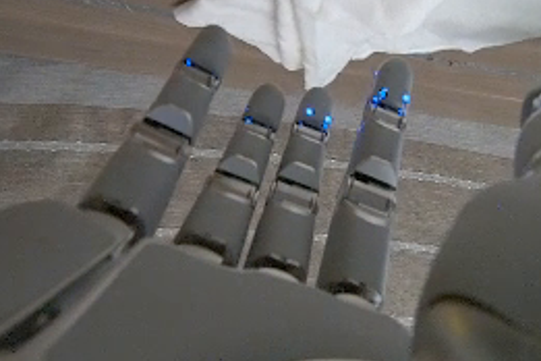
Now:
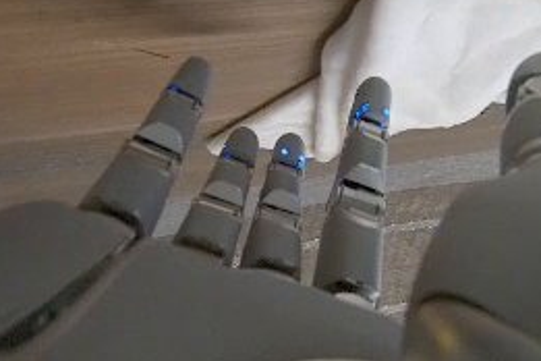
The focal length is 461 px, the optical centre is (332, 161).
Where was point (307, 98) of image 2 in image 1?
out of view
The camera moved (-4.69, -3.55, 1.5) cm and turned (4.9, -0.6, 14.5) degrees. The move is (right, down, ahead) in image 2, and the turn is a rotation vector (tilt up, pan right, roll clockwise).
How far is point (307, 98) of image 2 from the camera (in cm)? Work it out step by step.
Match in image 1: out of view, so can't triangulate
Depth: about 31.7 cm
